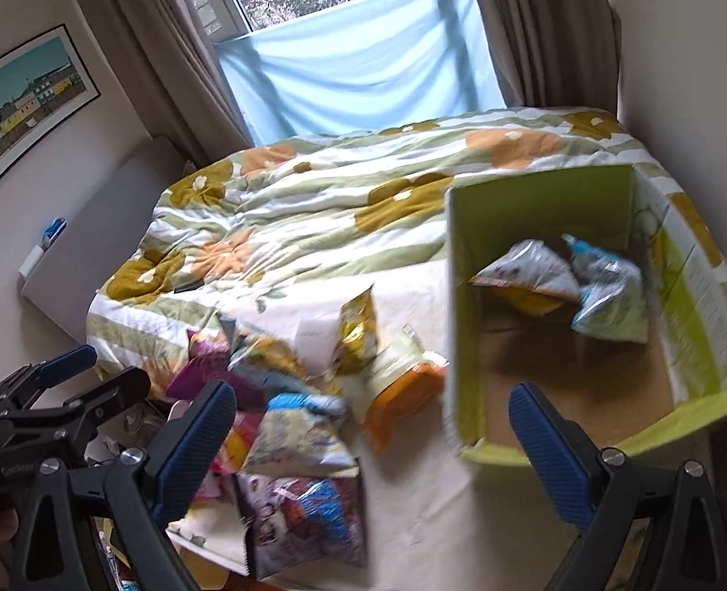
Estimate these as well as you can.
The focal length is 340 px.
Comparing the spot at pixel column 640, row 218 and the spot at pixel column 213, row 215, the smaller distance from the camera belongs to the spot at pixel column 640, row 218.
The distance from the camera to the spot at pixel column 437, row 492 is 28.6 centimetres.
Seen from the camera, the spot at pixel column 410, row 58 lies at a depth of 120.9 centimetres.
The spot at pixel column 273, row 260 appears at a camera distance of 92.9 centimetres.
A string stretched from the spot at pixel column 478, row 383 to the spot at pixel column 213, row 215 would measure 116.0 centimetres.
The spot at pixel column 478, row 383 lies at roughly 32.5 centimetres from the camera.
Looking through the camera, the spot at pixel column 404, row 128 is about 122.4 centimetres away.
